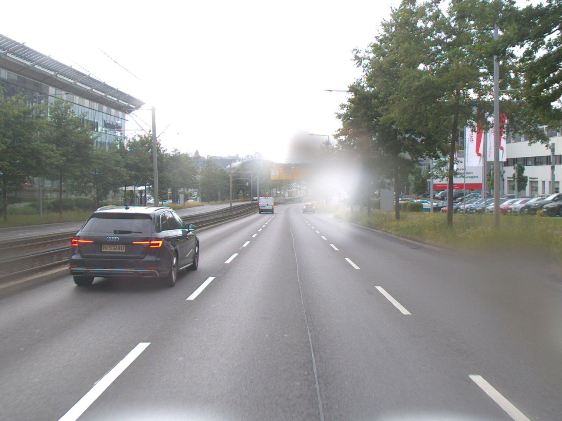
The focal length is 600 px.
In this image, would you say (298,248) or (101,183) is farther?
(101,183)

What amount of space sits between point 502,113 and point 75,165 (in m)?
45.9

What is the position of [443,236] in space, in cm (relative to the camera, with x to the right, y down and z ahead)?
(593, 91, 2162)

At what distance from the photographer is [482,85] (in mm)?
21444

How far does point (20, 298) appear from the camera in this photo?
9541 millimetres

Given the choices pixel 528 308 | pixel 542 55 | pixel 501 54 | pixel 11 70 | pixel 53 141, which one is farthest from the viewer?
pixel 11 70

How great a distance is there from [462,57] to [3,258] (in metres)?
14.0

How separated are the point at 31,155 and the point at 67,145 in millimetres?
8428

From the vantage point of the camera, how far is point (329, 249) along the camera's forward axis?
20.3 meters

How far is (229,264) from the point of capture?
15.3 metres

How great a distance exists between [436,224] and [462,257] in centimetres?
896

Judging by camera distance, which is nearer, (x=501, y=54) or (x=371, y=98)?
(x=501, y=54)

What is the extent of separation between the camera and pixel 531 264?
13.2 meters

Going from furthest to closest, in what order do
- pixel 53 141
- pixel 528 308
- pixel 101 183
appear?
pixel 101 183, pixel 53 141, pixel 528 308

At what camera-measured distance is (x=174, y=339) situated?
684 cm

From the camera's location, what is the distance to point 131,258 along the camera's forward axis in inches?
371

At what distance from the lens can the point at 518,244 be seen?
15.6 m

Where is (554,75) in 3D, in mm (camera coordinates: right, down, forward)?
(5581, -2634, 11974)

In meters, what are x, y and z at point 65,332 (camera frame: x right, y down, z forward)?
(-2.55, 1.38, 7.22)

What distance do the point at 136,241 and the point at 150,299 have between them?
919 millimetres

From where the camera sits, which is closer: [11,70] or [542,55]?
[542,55]

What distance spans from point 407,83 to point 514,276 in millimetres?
10763

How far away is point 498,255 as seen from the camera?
15230 millimetres
